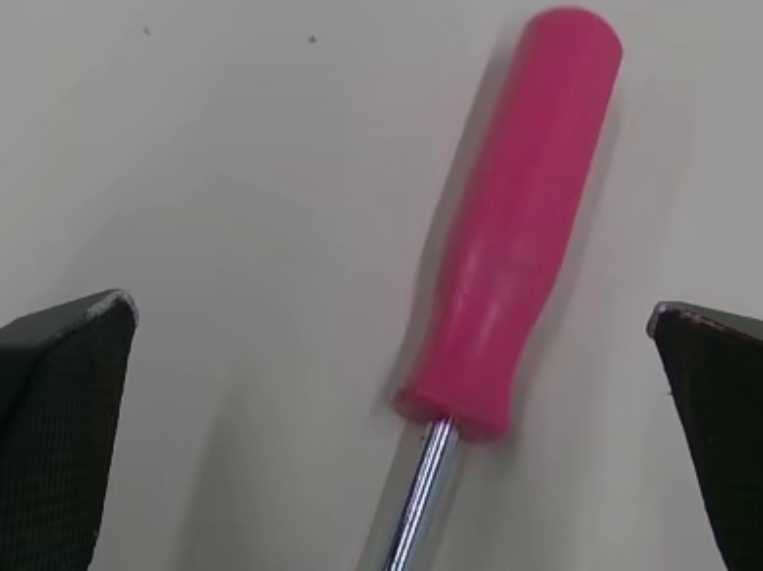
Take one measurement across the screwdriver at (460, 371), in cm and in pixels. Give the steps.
True span ≈ 1.7 cm
Edge pixels: (418, 358), (511, 388)
Span in the image = √((511 - 418)² + (388 - 358)²) = 98 px
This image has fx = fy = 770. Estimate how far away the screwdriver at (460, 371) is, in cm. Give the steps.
Distance from the camera = focal length × true span / span in the image = 770 × 1.7 / 98 = 13.4 cm
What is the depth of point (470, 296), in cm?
13.5
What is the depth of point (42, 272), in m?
0.137
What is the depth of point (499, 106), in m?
0.154
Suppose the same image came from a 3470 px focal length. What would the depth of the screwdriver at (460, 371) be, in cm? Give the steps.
Distance from the camera = focal length × true span / span in the image = 3470 × 1.7 / 98 = 60.2 cm
